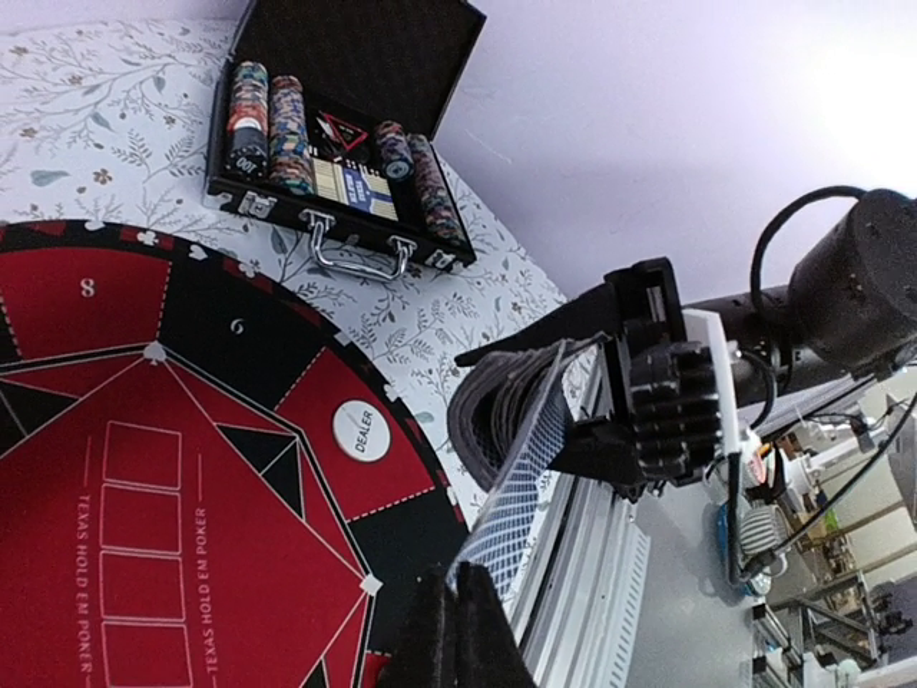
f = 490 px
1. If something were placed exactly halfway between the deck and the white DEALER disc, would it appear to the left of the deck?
yes
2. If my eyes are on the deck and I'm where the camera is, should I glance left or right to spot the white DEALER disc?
left
